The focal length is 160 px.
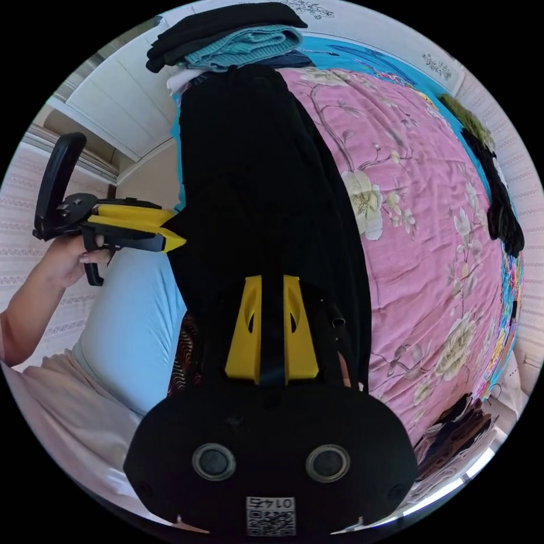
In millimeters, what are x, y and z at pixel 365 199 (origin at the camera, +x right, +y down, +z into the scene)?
(124, -103, 178)

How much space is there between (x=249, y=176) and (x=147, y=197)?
3.790 feet

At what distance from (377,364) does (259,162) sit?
12.98 inches

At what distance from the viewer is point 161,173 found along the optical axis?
799 mm

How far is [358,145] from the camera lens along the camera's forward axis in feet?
0.561

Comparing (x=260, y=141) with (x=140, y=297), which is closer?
(x=260, y=141)

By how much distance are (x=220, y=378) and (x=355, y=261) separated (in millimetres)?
184

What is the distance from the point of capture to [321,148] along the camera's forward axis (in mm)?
167

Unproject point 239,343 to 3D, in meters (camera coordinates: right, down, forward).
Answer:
(-0.016, 0.031, 0.070)

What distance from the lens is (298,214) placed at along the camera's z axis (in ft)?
0.551

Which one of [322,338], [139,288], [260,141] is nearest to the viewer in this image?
[322,338]

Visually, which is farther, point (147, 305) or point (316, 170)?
point (147, 305)

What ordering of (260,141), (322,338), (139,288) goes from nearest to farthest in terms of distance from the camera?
(322,338) < (260,141) < (139,288)

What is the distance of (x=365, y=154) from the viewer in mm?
172

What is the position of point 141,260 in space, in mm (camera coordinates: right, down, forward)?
(-205, -25, 196)

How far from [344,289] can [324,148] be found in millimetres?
191

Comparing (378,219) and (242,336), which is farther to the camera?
(378,219)

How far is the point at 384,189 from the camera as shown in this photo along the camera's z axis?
0.574 ft

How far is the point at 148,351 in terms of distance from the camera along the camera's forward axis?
203 millimetres

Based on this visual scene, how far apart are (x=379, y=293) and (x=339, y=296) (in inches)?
2.62

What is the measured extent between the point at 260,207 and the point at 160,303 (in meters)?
0.216

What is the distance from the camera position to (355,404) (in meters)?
0.040

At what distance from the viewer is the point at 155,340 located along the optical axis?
0.215 metres
